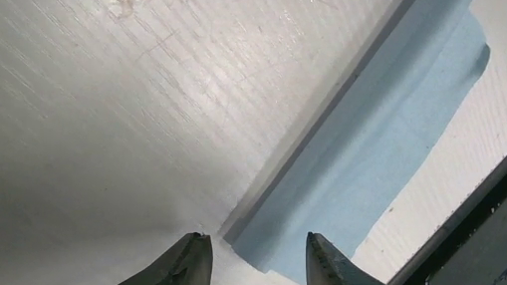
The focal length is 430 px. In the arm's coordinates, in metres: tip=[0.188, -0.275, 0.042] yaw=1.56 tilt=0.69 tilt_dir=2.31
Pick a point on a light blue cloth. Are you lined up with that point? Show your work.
Light blue cloth: at (353, 168)
Where the gripper would land if lowered straight down: (227, 219)
Gap right in the picture ≈ 0.058 m
Gap up in the picture ≈ 0.011 m
Picture right, in the arm's axes = (cos(yaw), sin(yaw)) = (cos(1.56), sin(1.56)) = (0.011, 1.000)
Picture up, in the arm's axes = (-sin(yaw), cos(yaw)) = (-1.000, 0.011)
Move = gap right × picture right + gap up × picture up = 0.058 × (0.011, 1.000) + 0.011 × (-1.000, 0.011) = (-0.010, 0.058) m
New position = tip + move = (0.188, -0.275) + (-0.010, 0.058) = (0.178, -0.217) m
Distance to move = √((-0.010)² + 0.058²) = 0.059 m
Lined up (within 0.02 m)? 0.059 ≥ 0.02, so no
